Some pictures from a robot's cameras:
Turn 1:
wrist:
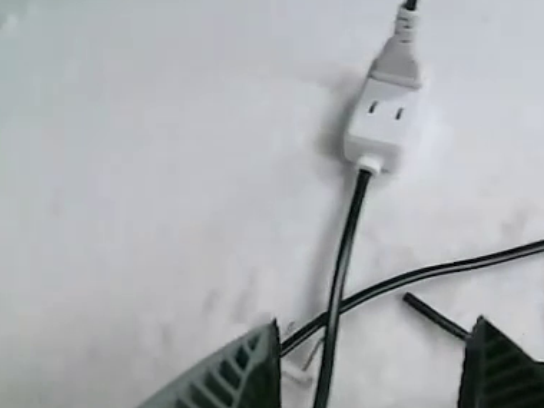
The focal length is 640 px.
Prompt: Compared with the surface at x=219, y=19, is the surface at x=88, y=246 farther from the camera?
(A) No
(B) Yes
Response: A

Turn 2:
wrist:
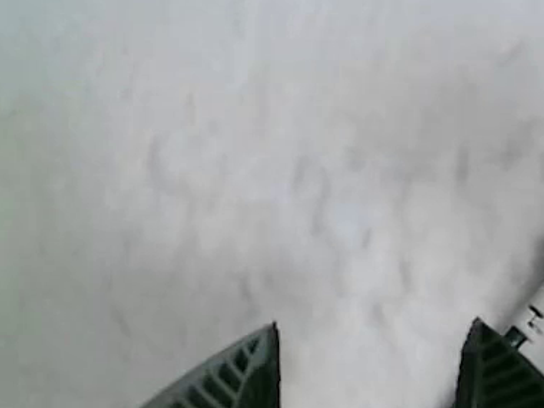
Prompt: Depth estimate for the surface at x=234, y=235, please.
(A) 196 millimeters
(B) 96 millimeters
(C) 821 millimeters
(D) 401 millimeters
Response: A

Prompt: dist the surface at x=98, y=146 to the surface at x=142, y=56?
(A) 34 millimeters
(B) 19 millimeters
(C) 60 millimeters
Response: A

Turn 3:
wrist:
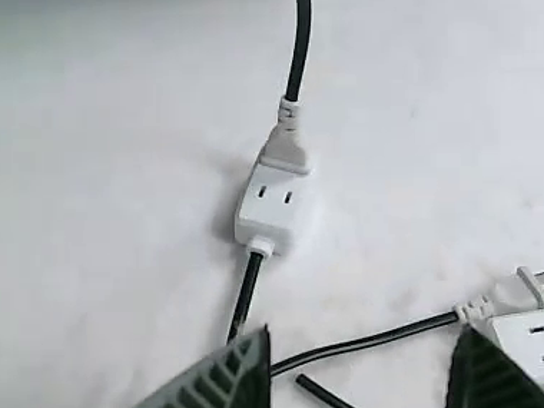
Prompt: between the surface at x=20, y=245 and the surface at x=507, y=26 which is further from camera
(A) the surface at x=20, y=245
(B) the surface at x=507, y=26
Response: B

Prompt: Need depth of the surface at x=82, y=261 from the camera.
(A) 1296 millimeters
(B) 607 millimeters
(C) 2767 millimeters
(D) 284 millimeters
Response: D

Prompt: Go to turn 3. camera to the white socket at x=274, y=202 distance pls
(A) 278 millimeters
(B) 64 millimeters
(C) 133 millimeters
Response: A

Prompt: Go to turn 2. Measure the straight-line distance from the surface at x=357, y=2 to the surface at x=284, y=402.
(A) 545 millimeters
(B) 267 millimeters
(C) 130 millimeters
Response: C

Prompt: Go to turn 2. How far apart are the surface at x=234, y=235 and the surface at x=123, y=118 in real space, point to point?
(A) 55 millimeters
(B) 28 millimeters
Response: A

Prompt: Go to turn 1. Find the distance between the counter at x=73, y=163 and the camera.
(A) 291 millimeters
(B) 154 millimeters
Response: A

